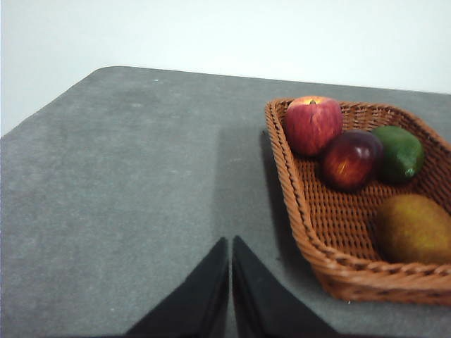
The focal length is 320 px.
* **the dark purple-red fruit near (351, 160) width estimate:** 3 inches
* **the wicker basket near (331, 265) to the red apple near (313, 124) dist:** 8 inches
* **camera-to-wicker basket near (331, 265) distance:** 8 inches
